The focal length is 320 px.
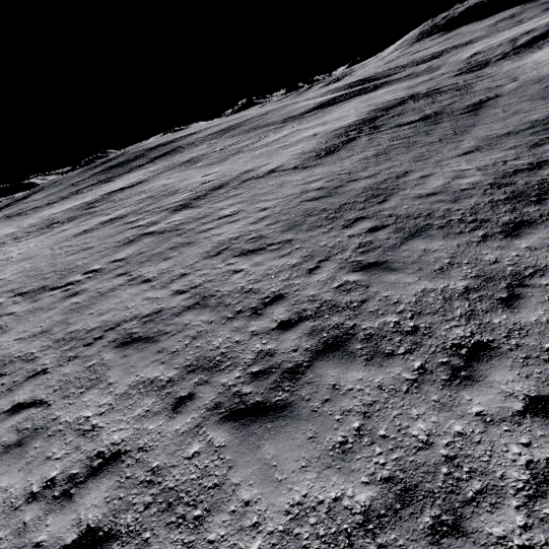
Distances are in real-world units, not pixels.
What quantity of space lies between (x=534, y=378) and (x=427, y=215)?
215 inches

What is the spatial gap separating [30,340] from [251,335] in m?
7.19

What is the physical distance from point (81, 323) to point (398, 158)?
13439mm

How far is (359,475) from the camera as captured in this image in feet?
12.9

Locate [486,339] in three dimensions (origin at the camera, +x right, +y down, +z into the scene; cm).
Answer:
(323, 98, 484)

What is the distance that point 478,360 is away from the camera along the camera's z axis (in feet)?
15.1

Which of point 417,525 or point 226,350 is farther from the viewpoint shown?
point 226,350

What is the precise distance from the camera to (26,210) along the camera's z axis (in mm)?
51321

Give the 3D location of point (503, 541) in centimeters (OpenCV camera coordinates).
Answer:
(213, 246, 306)

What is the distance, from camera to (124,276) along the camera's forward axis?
11990 millimetres

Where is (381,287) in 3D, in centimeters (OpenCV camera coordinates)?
(222, 26, 665)

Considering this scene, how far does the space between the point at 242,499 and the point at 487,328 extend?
14.0 feet

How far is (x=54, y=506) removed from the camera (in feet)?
16.1

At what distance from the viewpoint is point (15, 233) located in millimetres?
32689

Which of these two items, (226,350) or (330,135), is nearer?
(226,350)

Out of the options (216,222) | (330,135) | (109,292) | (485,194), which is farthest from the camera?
(330,135)

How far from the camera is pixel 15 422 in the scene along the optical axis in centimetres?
678

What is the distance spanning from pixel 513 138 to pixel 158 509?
15319mm

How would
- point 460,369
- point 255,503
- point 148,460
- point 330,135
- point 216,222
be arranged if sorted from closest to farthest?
point 255,503 → point 460,369 → point 148,460 → point 216,222 → point 330,135

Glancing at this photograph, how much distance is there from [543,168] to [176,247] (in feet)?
41.3

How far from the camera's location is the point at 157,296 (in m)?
9.62

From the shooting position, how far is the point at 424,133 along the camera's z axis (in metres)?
15.8

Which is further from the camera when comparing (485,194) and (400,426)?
(485,194)
